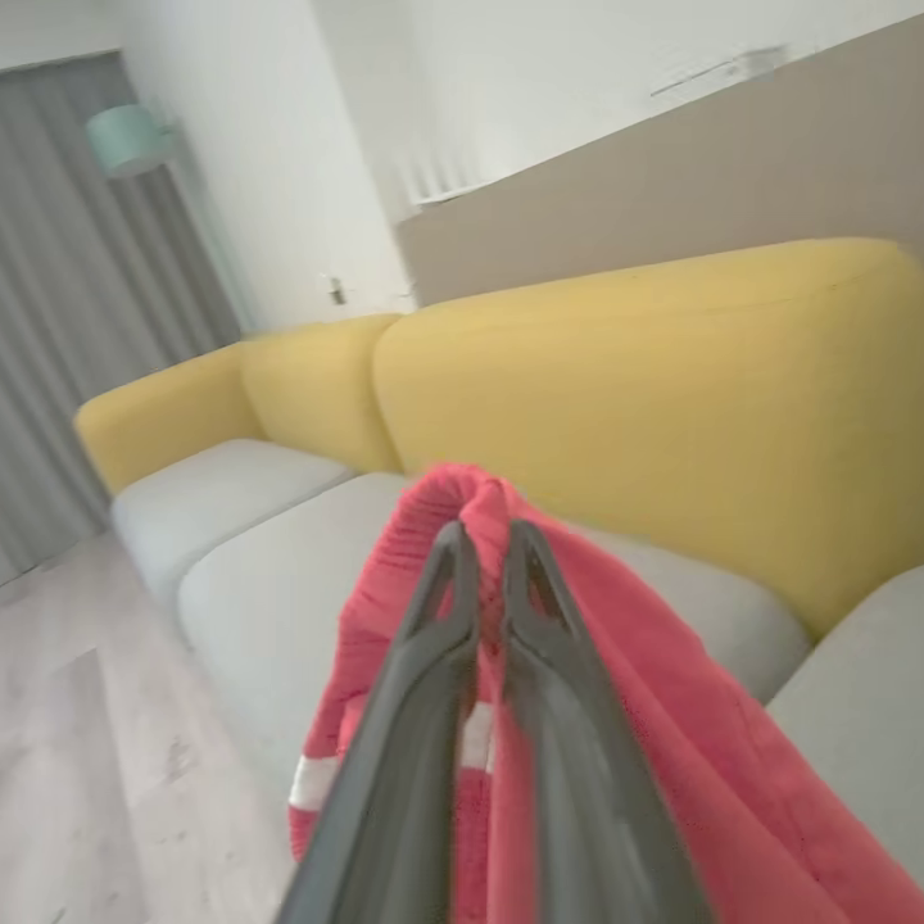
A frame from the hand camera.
in camera coordinates (x forward, y left, z up), what is the position of the teal lampshade? use mm.
Answer:
(2494, 1450, 1418)
